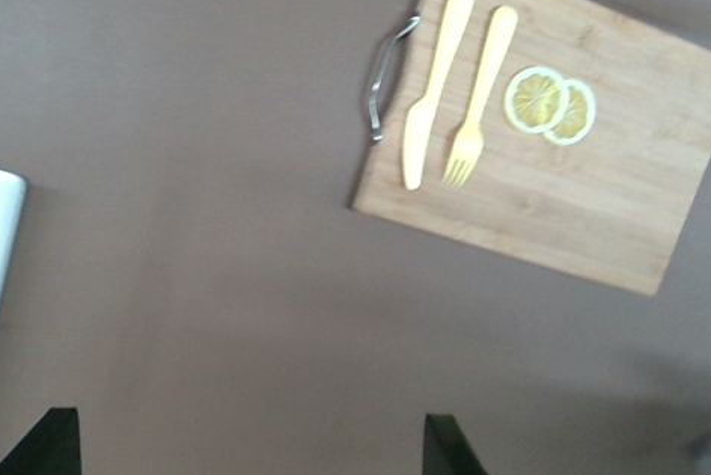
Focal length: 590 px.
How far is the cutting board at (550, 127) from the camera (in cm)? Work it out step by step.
Physical size ≈ 24.4 cm
Opposite edges: (509, 255), (592, 3)
Apparent size = sqrt((592 - 509)^2 + (255 - 3)^2) = 265 px
Depth = focal length * physical size / apparent size = 590 * 24.4 / 265 = 54.3 cm
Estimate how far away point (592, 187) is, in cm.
56.5
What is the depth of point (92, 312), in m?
0.512
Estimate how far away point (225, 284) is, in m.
0.527
